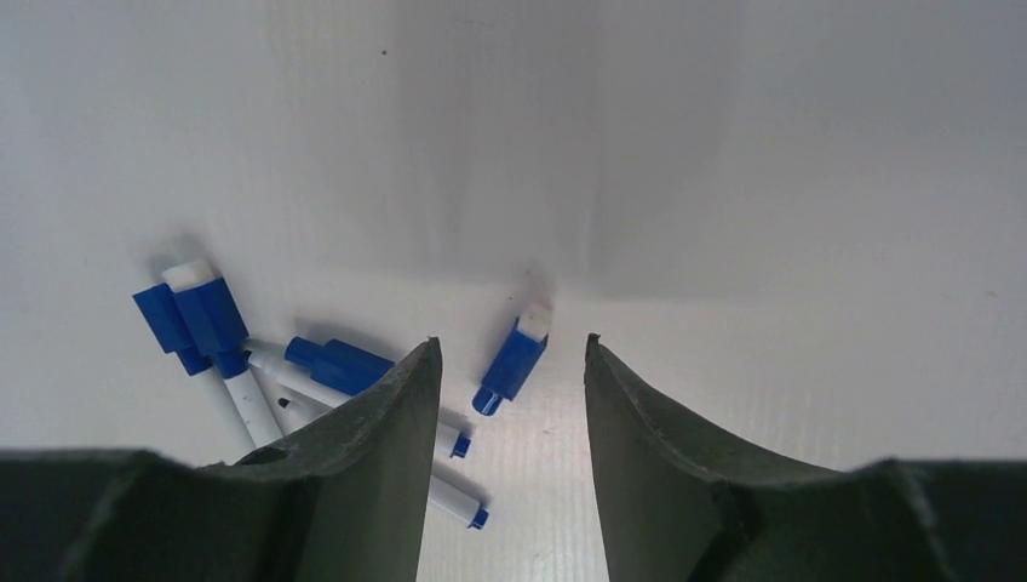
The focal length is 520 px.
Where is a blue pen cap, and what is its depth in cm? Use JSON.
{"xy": [348, 369], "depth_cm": 17.5}
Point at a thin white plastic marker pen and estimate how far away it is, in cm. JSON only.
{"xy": [205, 302], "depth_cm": 17.4}
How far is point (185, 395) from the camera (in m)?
0.20
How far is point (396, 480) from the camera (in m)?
0.09
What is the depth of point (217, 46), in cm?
15.9
